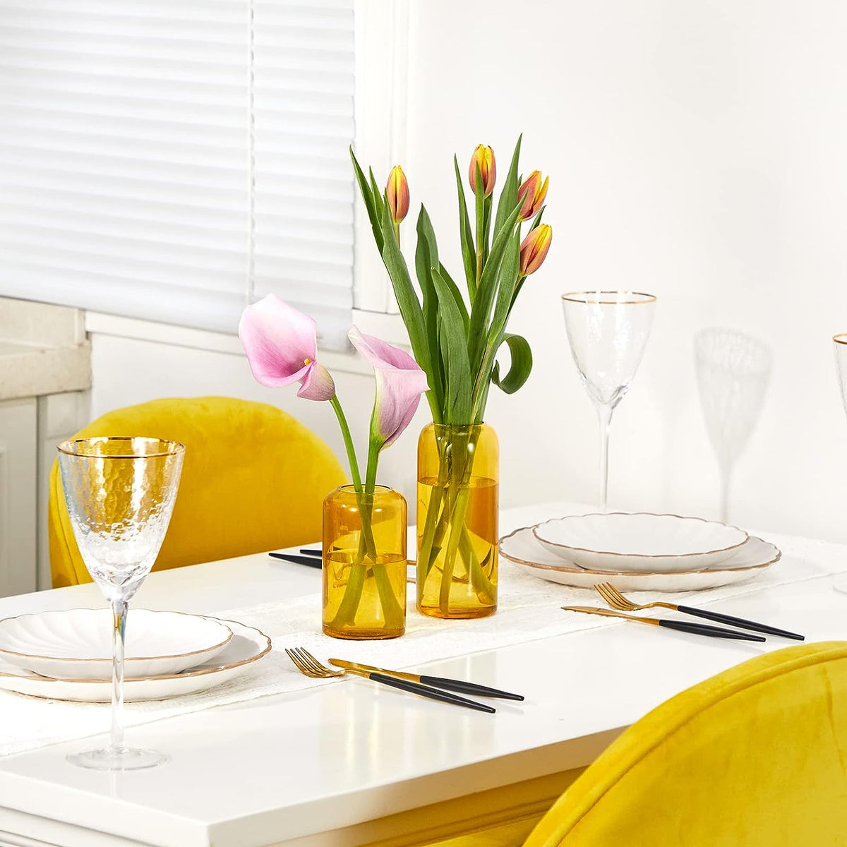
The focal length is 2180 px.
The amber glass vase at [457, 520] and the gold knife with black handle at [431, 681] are 0.24 meters apart.
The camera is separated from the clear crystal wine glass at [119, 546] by 1.54 meters.
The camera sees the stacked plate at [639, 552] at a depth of 2.14 meters.
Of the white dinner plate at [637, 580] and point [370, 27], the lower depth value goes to the white dinner plate at [637, 580].
